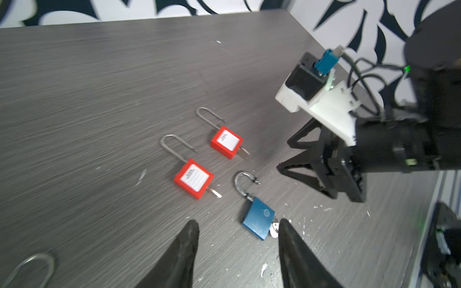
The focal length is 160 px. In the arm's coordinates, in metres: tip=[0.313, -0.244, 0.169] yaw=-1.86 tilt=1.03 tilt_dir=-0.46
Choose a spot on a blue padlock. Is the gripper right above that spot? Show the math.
Blue padlock: at (258, 221)
Spot straight below the gripper: (204, 237)
Offset right in the image ≈ 0.077 m
Offset up in the image ≈ 0.020 m
Image right, in the arm's axes = (cos(yaw), sin(yaw)) = (cos(-1.86), sin(-1.86)) = (-0.285, -0.958)
Image up, in the arm's axes = (-sin(yaw), cos(yaw)) = (0.958, -0.285)
Move = offset right × image right + offset up × image up = 0.077 × (-0.285, -0.958) + 0.020 × (0.958, -0.285) = (-0.003, -0.079) m
Goal = tip + move = (0.313, -0.244) + (-0.003, -0.079) = (0.310, -0.323) m
Distance to move = √((-0.003)² + (-0.079)²) = 0.079 m
Lined up (within 0.02 m)? 0.079 ≥ 0.02, so no
